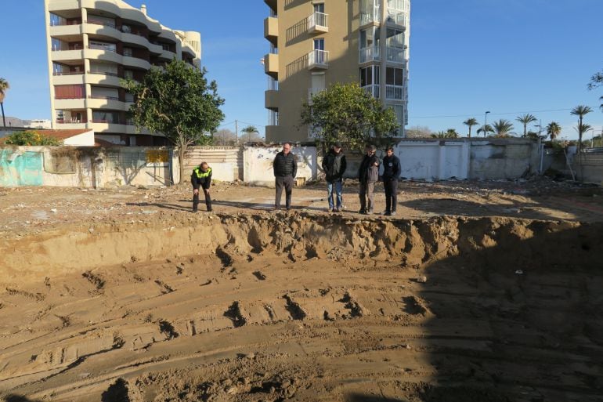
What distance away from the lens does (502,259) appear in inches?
300

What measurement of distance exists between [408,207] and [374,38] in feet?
61.1

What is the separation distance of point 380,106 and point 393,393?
1640 centimetres

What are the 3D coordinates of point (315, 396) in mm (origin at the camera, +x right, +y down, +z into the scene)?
(149, 2012, 4020)

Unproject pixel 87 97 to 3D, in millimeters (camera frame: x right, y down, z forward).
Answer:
(-19882, -9596, 36312)

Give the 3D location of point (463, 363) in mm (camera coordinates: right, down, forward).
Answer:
(1947, 1962, 4711)

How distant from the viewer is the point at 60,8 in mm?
35656

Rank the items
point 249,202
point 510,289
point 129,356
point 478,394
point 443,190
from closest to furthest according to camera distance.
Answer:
point 478,394 < point 129,356 < point 510,289 < point 249,202 < point 443,190

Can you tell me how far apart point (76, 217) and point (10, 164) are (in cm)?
1077

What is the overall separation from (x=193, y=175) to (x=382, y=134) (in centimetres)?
1177

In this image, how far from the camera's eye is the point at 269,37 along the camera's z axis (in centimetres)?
2914

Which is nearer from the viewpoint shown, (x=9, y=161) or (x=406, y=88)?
(x=9, y=161)

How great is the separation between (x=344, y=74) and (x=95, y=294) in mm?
23281

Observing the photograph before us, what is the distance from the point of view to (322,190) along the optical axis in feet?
51.3

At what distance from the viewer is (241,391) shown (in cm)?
411

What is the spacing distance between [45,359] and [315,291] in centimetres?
391

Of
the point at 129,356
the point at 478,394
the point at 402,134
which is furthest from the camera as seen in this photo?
the point at 402,134

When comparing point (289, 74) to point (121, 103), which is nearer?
point (289, 74)

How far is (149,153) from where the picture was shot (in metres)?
18.0

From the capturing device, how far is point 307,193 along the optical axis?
14.0 metres

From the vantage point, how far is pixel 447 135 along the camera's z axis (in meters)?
42.6

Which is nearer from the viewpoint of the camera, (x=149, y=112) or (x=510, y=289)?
(x=510, y=289)

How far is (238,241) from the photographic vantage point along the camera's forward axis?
8.72 meters
